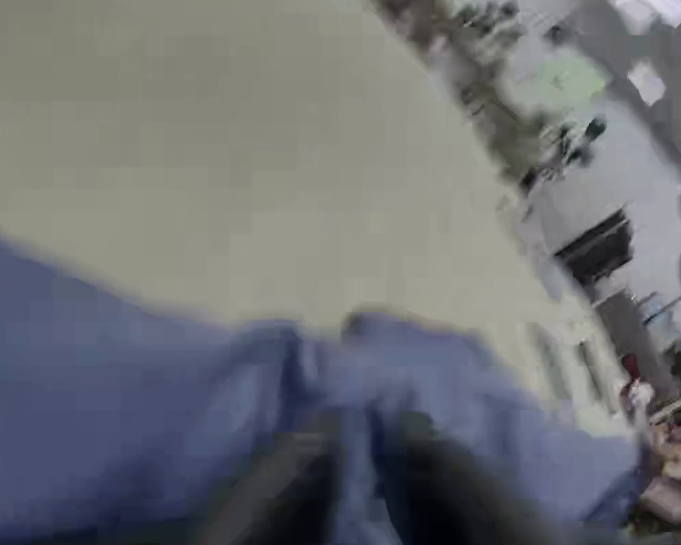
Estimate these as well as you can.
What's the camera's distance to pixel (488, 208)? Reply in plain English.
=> The distance from the camera to pixel (488, 208) is 0.624 meters.
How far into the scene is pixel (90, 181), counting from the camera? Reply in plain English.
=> The camera is separated from pixel (90, 181) by 0.126 meters.
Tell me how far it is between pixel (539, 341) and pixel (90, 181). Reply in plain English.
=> As the crow flies, pixel (539, 341) to pixel (90, 181) is 0.515 meters.
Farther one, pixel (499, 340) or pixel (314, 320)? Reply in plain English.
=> Of pixel (499, 340) and pixel (314, 320), the one sitting further away is pixel (499, 340).
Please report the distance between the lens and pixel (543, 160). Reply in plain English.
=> The range from the camera to pixel (543, 160) is 3.660 meters.
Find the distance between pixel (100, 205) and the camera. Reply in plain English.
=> From the viewpoint of this photo, pixel (100, 205) is 0.126 meters away.
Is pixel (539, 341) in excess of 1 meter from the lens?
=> No.
